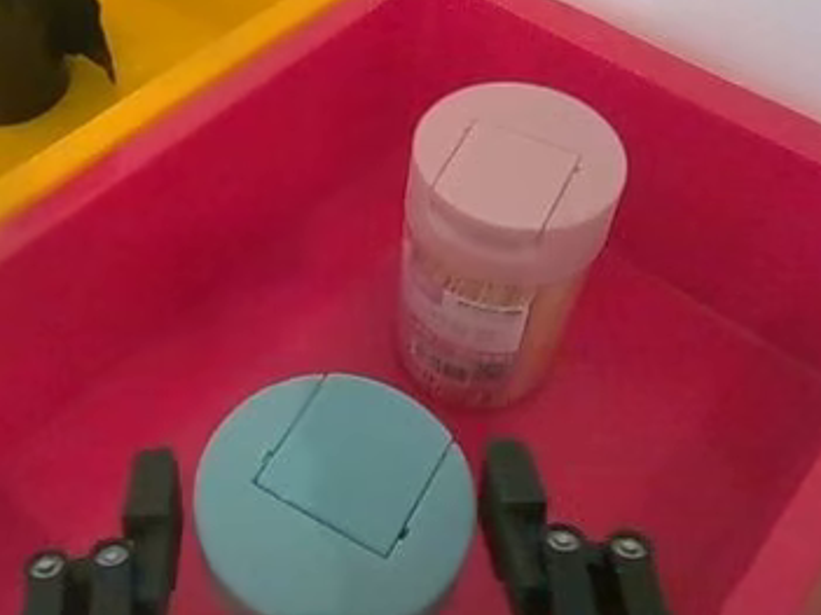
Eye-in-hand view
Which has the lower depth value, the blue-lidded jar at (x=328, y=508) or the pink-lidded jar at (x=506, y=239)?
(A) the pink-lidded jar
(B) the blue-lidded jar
(B) the blue-lidded jar

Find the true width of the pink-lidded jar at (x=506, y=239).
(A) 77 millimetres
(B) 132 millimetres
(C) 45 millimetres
(C) 45 millimetres

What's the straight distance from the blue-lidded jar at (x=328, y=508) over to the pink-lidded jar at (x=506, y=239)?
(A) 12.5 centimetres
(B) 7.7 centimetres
(B) 7.7 centimetres

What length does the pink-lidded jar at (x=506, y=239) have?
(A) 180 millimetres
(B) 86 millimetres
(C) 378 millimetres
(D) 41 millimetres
(B) 86 millimetres

